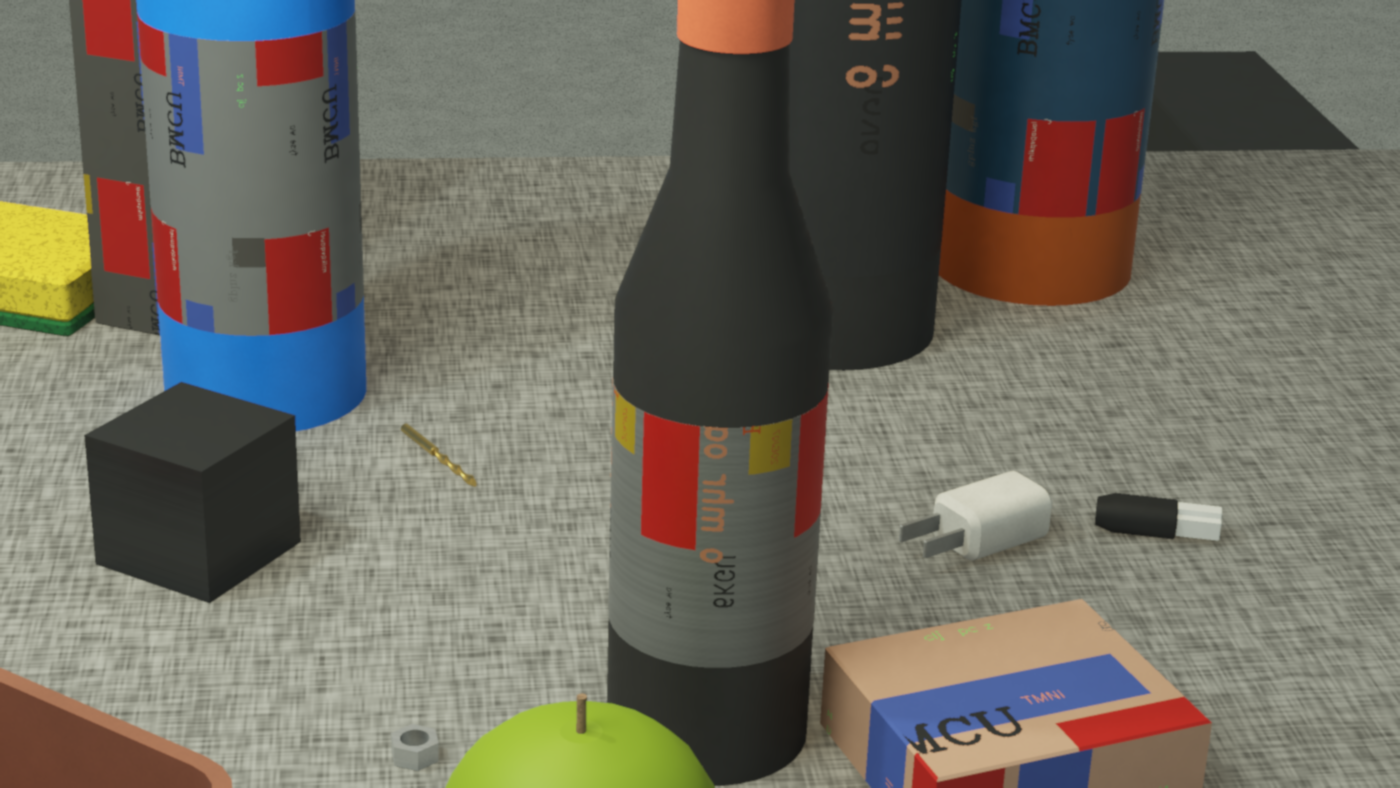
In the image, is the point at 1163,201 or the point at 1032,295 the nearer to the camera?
the point at 1032,295

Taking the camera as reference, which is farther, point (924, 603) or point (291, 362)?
point (291, 362)

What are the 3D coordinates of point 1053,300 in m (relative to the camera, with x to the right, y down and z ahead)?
(0.149, -0.040, 1.012)

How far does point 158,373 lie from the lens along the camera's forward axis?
0.92 meters

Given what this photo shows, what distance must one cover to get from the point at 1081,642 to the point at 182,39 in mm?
365

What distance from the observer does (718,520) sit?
650 mm

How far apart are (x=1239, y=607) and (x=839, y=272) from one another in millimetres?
220

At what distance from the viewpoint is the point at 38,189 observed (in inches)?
43.14

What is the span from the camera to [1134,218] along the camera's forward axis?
102.1 cm

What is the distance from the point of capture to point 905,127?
0.91 meters

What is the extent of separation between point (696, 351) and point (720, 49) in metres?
0.08

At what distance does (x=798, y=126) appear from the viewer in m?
0.91

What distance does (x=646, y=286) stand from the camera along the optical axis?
637mm

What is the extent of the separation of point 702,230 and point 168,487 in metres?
0.23

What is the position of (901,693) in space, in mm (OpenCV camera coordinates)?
(58, 86, 684)

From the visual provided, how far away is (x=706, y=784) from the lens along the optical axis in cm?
59.7
